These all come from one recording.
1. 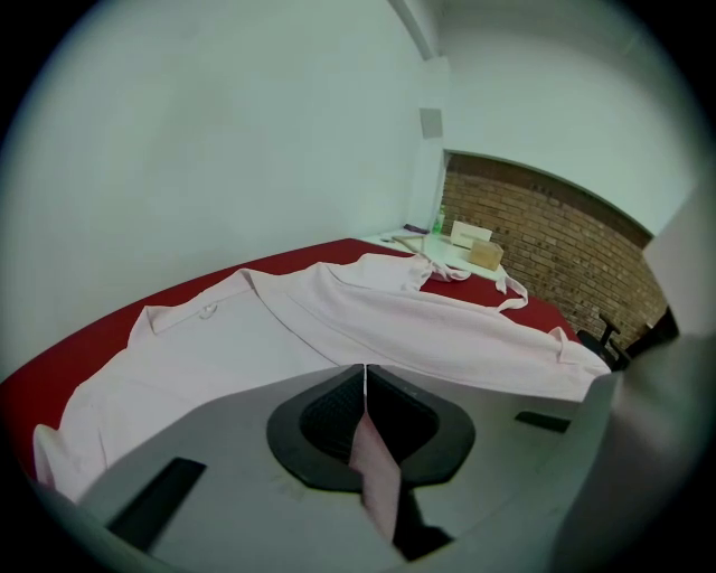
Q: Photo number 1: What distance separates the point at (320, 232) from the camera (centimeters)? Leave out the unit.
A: 53
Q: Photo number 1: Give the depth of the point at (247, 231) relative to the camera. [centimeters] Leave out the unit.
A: 34
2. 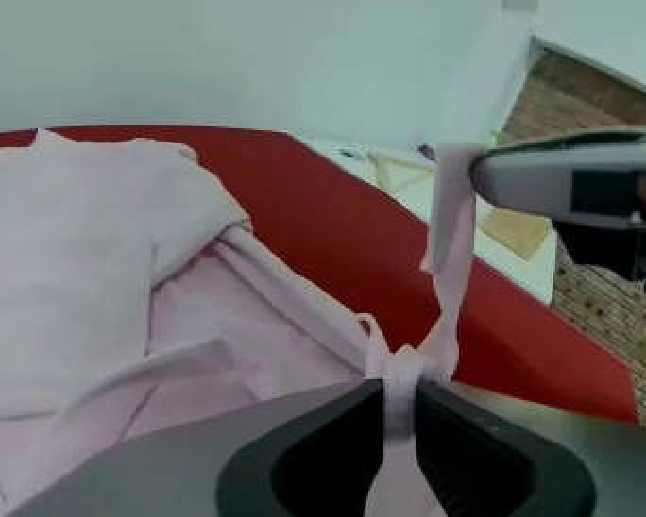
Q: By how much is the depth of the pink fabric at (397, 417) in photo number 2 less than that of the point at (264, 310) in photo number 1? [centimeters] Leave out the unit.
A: 13
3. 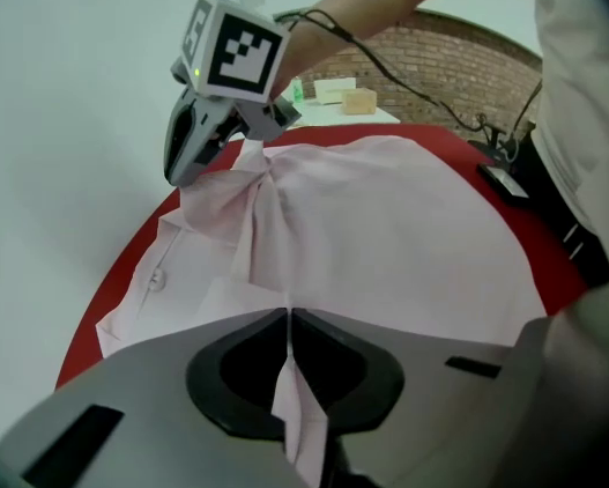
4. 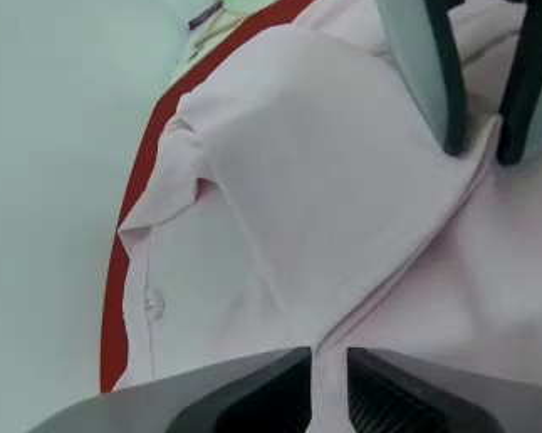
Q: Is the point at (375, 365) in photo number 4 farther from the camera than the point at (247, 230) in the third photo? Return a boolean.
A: false
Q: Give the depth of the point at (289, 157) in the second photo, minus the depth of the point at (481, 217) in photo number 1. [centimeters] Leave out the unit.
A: -64
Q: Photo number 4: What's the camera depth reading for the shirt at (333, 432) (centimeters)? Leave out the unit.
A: 9
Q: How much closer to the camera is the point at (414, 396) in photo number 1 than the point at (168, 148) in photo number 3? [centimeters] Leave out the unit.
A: 8
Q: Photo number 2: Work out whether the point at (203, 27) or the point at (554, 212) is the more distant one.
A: point at (203, 27)
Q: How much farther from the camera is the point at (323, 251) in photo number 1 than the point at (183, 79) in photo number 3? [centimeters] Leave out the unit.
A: 40
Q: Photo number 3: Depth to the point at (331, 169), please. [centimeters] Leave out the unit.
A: 27
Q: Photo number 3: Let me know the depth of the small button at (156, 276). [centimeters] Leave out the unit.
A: 19
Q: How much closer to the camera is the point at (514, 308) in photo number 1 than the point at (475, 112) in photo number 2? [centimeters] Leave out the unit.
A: 63
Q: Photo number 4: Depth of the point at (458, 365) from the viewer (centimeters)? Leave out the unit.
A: 7
